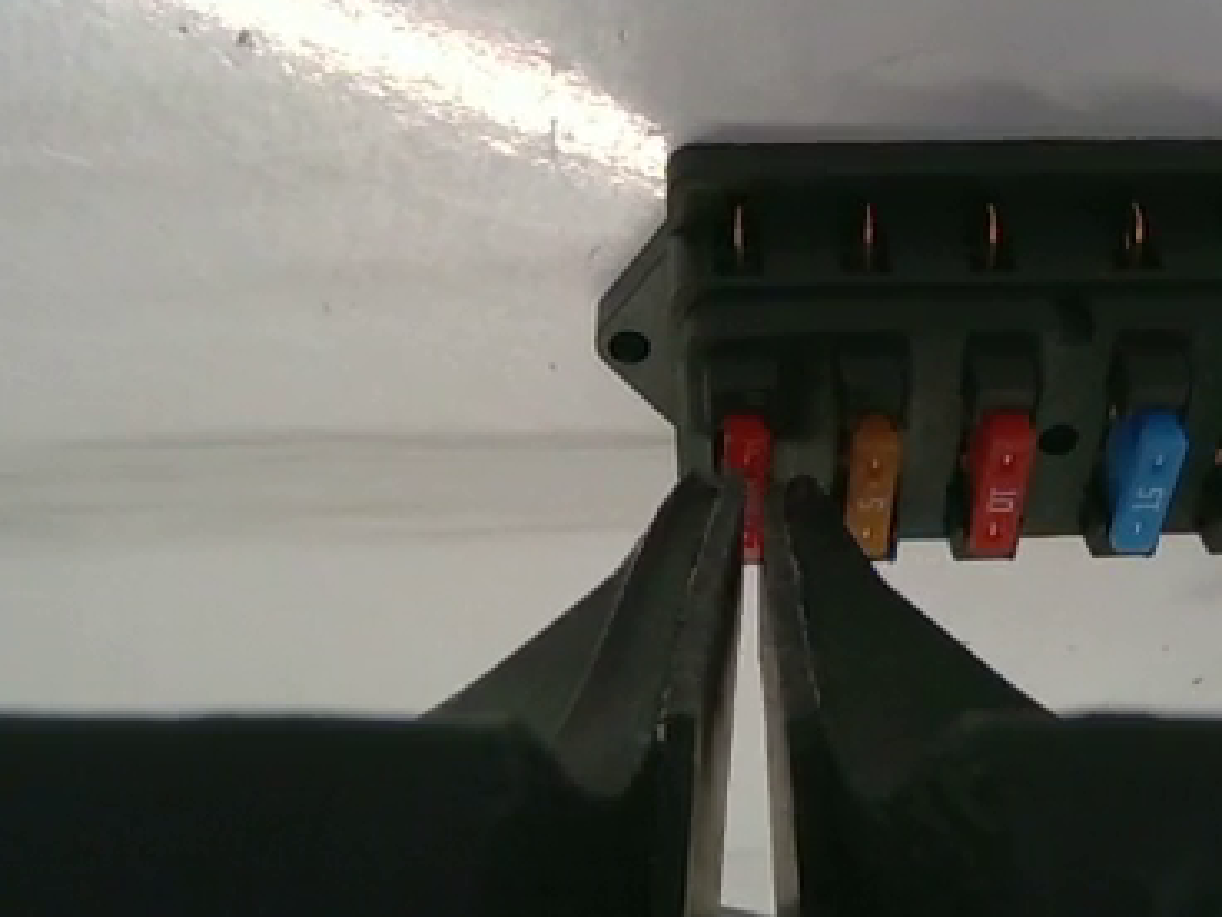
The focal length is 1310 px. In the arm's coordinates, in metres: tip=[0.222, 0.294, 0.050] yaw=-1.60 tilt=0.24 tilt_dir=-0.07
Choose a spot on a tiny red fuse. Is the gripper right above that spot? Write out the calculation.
Tiny red fuse: at (745, 436)
Where the gripper would land: (730, 319)
Gap right in the picture ≈ 0.003 m
Gap up in the picture ≈ 0.009 m (as if seen from straight overhead; perspective puts the point's pixel below the landing spot)
Picture right, in the arm's axes = (cos(yaw), sin(yaw)) = (cos(-1.60), sin(-1.60)) = (-0.029, -1.000)
Picture up, in the arm's axes = (-sin(yaw), cos(yaw)) = (1.000, -0.029)
Move = gap right · picture right + gap up · picture up = 0.003 · (-0.029, -1.000) + 0.009 · (1.000, -0.029) = (0.009, -0.003) m
New position = tip + move = (0.222, 0.294) + (0.009, -0.003) = (0.231, 0.291) m
Distance to move = √(0.009² + (-0.003)²) = 0.009 m
Lined up (within 0.02 m)? 0.009 < 0.02, so yes
